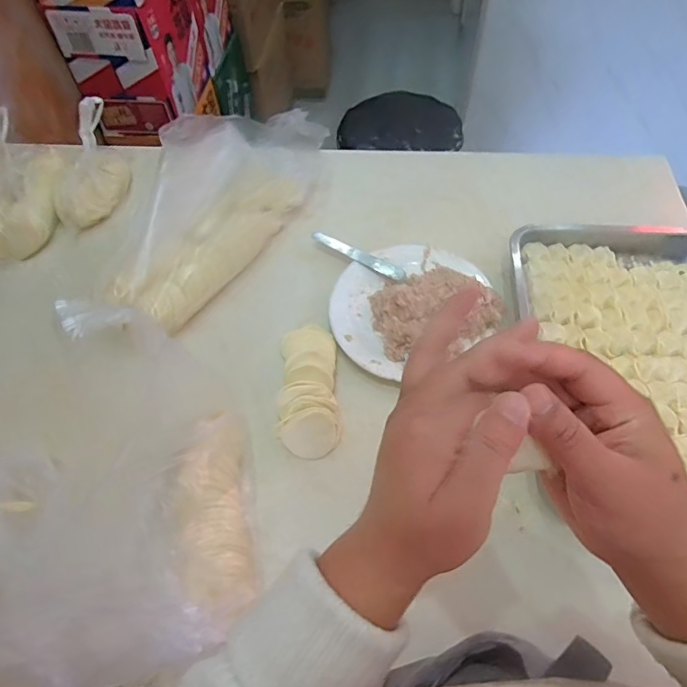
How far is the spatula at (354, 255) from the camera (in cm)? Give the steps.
Edges: (312, 234), (406, 278)
Actual size ≈ 15.2 cm
Size in the image = √((406 − 312)² + (278 − 234)²) = 104 px
Focal length ≈ 470 px
Depth = focal length × actual size / size in the image = 470 × 15.2 / 104 = 68.7 cm
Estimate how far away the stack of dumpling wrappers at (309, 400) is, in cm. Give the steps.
Edges: (309, 326), (309, 459)
Actual size ≈ 16.4 cm
Size in the image = 459 − 326 = 133 px
Depth = focal length × actual size / size in the image = 470 × 16.4 / 133 = 58.0 cm
